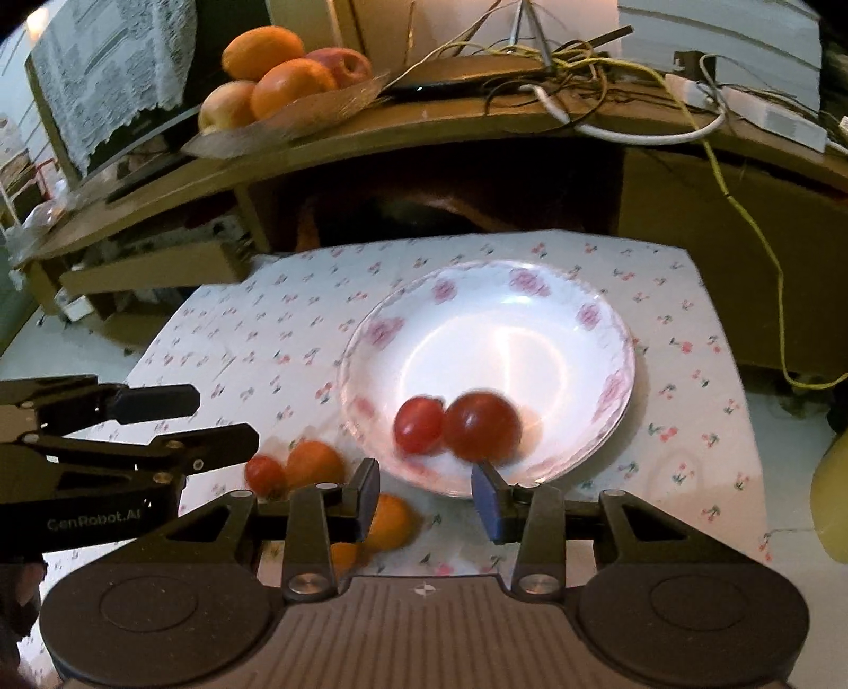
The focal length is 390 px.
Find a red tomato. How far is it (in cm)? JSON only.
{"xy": [419, 417], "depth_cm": 20.8}
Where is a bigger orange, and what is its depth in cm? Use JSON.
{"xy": [239, 63], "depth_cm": 27.9}
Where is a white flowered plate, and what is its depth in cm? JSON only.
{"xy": [522, 331], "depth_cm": 26.4}
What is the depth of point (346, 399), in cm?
22.9
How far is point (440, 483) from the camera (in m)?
0.187
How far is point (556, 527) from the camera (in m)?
0.074
